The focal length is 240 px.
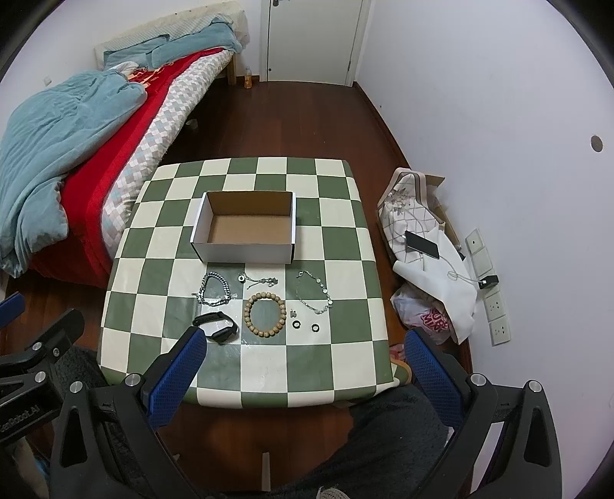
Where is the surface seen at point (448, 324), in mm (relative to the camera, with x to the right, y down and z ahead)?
(465, 208, 648)

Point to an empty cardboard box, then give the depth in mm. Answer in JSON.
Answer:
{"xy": [246, 251], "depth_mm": 391}

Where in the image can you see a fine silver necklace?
(314, 293)

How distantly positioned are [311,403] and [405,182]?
79.7 centimetres

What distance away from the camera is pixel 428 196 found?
891mm

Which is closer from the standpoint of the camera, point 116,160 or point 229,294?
point 229,294

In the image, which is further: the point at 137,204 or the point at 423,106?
the point at 423,106

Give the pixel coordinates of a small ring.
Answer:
(296, 324)

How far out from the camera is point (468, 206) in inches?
30.17

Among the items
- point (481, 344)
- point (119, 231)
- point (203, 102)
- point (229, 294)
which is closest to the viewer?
point (229, 294)

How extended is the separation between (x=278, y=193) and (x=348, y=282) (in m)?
0.21

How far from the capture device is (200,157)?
118.4 cm

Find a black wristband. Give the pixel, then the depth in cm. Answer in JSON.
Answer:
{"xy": [216, 326], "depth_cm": 37.0}

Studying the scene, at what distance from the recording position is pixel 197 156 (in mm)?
1192

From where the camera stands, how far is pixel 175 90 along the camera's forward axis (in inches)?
29.55

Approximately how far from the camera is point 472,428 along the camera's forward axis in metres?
0.04

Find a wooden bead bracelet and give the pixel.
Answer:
(266,315)

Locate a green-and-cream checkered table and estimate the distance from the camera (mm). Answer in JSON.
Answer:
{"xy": [345, 369], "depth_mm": 359}

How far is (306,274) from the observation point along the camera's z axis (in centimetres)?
43.2

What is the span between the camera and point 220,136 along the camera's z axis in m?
1.29

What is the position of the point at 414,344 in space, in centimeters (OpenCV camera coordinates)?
(5.1, 3.9, 9.7)

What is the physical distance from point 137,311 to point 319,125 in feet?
5.04

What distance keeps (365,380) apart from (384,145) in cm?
151.8
